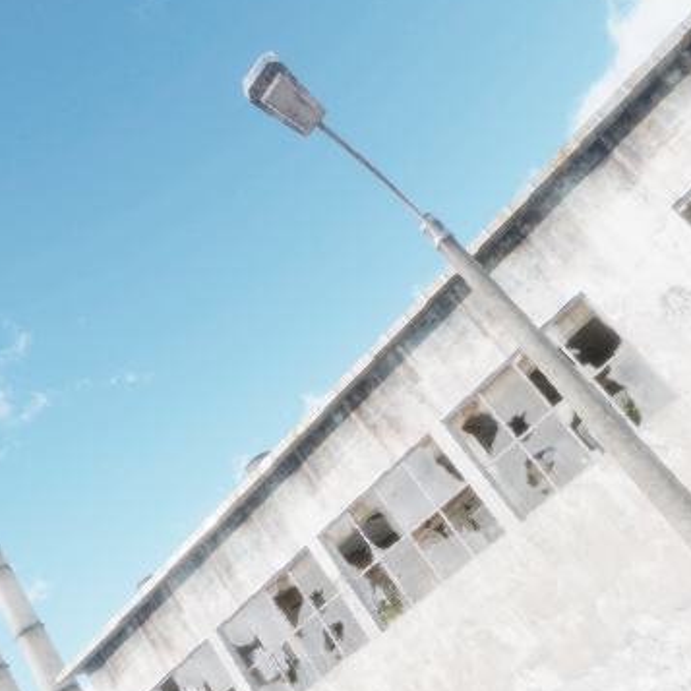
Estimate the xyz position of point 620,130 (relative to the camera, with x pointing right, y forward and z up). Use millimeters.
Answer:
(4969, 11357, 3754)

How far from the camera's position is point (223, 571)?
15.2 metres

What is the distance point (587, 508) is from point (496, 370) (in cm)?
319

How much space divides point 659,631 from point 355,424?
23.9ft

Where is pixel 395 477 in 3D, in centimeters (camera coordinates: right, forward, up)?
(139, 1618, -359)

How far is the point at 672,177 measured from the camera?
10.8m

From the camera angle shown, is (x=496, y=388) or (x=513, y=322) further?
(x=496, y=388)

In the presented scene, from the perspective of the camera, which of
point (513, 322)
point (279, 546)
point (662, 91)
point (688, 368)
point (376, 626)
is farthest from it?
point (279, 546)

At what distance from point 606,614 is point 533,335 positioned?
6534 millimetres

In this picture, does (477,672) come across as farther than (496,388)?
No

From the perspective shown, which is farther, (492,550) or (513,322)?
(492,550)

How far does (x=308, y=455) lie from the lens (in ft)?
46.6

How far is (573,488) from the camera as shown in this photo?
435 inches

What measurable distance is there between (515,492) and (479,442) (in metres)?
1.55

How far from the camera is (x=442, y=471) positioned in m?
27.3

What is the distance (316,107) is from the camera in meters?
7.17

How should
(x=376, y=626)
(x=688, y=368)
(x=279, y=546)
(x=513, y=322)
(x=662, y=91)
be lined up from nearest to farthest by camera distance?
(x=513, y=322) → (x=688, y=368) → (x=662, y=91) → (x=376, y=626) → (x=279, y=546)

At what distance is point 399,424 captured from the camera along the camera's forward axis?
13072mm

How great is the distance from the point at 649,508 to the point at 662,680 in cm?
311

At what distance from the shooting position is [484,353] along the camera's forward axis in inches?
482

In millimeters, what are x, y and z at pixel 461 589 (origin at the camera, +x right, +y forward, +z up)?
(2405, 11969, -5042)

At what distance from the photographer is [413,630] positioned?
1243 cm

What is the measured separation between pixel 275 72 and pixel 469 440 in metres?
10.6
